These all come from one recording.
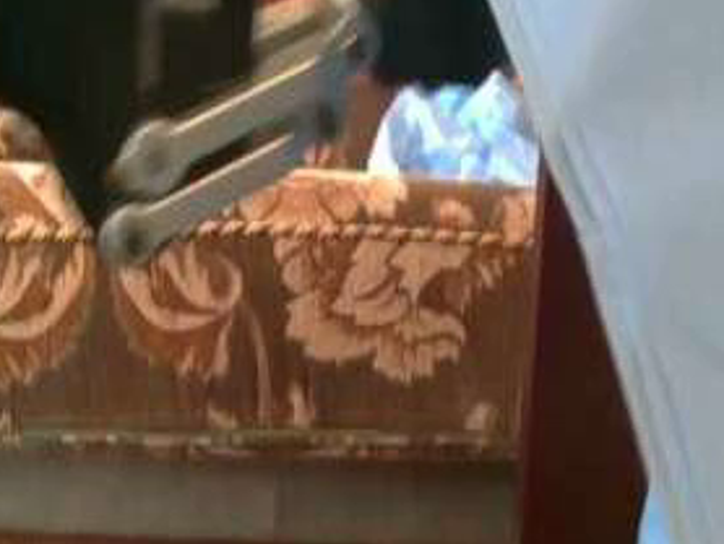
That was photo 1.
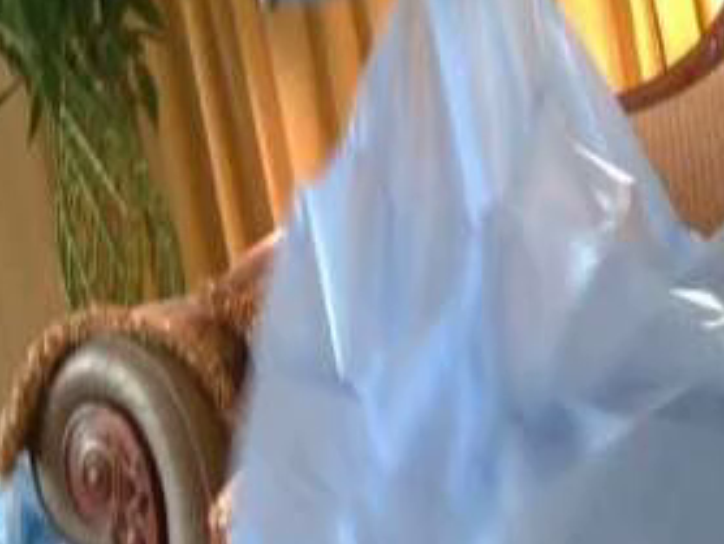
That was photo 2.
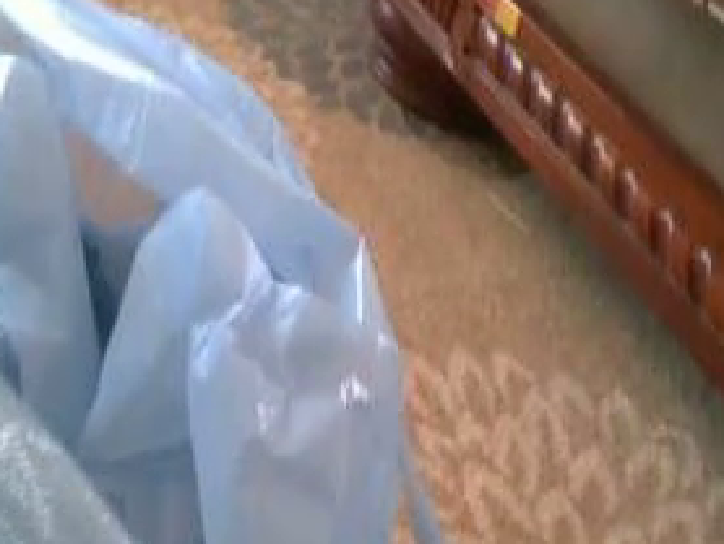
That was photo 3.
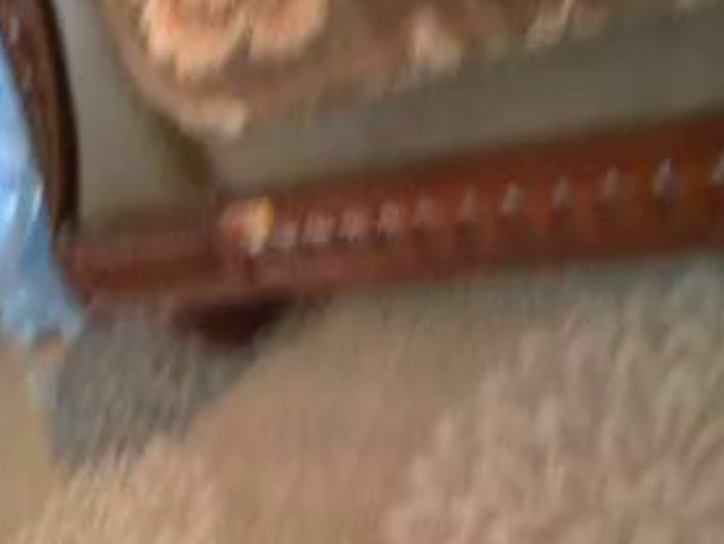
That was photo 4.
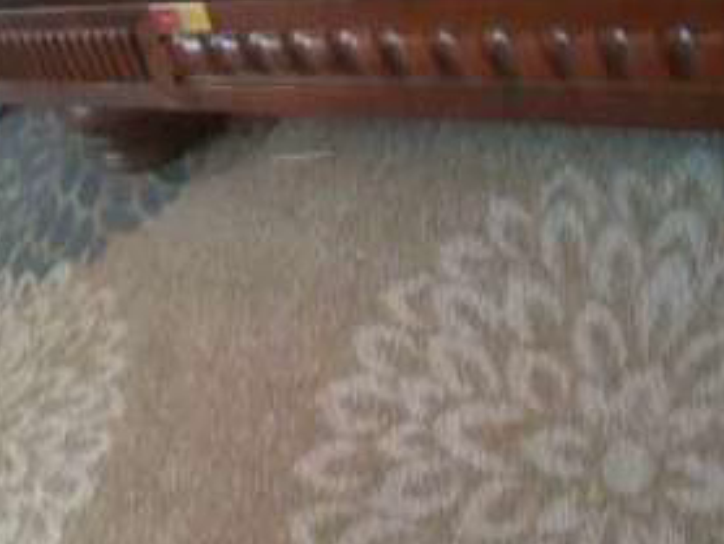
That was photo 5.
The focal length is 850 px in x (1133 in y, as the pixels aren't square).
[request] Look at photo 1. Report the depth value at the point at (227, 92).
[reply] Roughly 177 millimetres from the viewpoint.
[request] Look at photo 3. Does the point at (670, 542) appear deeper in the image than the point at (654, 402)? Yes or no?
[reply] No
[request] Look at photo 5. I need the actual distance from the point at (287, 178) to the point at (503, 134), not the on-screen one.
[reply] I get 201 millimetres.
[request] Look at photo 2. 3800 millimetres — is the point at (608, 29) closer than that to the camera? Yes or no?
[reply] Yes
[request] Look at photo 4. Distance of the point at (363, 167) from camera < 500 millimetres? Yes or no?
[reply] No
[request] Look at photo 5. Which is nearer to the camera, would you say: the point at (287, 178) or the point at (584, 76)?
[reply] The point at (584, 76), I think.
